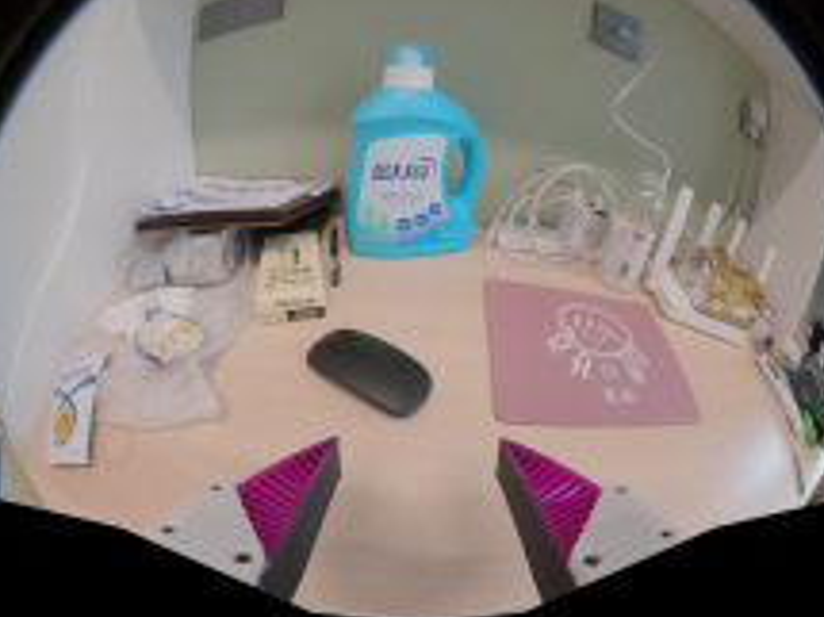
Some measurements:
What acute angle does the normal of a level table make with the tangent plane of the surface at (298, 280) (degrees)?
88 deg
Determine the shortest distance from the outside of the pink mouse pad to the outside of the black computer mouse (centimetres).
5.6 centimetres
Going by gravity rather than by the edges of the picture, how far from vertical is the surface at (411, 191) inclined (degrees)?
2 deg
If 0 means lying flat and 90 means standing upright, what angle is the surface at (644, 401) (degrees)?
0 deg
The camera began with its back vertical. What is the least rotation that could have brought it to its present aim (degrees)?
39 deg
